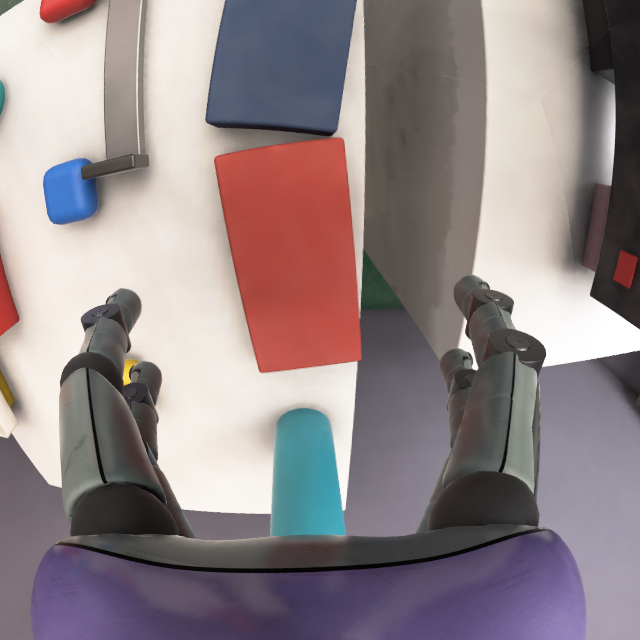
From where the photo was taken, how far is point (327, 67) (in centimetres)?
15.0

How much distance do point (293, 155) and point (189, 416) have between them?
0.26m

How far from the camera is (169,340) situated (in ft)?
0.85

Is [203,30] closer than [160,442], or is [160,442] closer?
[203,30]

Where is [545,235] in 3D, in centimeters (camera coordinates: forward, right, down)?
(19.4, 16.5, -6.2)

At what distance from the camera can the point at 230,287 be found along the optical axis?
24.1cm

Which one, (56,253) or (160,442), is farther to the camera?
(160,442)

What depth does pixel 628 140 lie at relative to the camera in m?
0.11

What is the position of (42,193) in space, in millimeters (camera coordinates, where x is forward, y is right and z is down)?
(188, -231, -105)

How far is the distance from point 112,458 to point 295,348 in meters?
0.19

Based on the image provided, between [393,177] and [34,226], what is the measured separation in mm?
390

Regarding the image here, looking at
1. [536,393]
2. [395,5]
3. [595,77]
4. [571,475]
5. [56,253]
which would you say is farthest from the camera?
[571,475]

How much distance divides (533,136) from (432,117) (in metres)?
0.10

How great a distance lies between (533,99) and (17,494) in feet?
3.07

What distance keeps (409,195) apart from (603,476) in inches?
26.40

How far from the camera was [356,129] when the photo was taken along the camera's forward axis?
7.64 inches

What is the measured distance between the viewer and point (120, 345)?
89mm

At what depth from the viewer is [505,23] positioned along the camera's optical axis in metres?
0.12

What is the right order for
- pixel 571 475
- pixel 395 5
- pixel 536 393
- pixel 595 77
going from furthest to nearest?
pixel 571 475 > pixel 395 5 > pixel 595 77 > pixel 536 393

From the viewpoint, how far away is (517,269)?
0.672 ft

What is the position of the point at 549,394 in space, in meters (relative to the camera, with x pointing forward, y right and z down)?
(0.679, 0.590, 0.191)

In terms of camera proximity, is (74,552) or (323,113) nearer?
(74,552)

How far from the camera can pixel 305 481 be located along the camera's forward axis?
222mm
